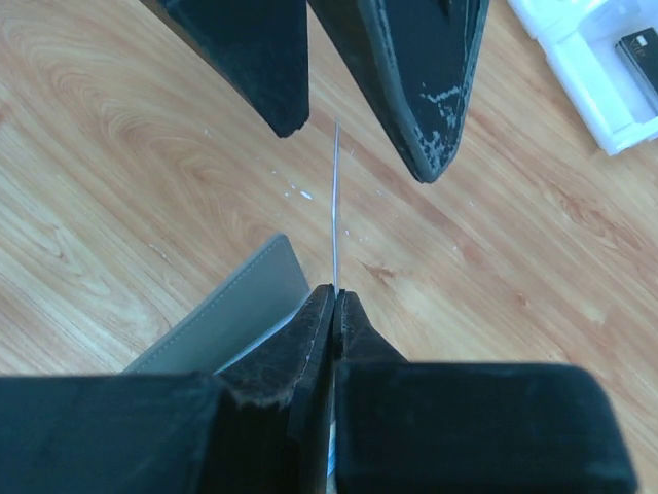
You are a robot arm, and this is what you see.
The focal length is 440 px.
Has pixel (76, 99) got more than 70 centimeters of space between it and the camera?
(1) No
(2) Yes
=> (1)
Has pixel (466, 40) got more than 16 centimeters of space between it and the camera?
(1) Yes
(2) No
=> (2)
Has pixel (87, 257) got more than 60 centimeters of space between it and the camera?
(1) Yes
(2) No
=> (2)
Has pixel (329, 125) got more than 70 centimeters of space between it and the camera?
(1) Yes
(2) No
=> (2)
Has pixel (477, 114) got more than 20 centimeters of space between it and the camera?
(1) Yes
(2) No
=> (1)
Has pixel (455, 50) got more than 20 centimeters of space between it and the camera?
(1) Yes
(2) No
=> (2)
